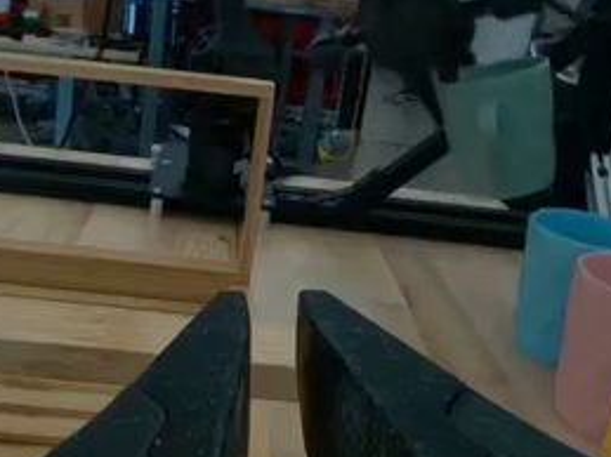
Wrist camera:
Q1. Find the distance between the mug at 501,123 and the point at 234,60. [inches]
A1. 9.5 in.

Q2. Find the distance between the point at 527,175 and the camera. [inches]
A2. 25.3 in.

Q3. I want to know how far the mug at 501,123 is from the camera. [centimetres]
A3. 62.2 cm.

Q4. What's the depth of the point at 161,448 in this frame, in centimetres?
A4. 6.3 cm.

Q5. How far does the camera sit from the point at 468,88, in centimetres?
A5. 61.2 cm.

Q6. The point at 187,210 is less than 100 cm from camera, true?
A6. Yes.

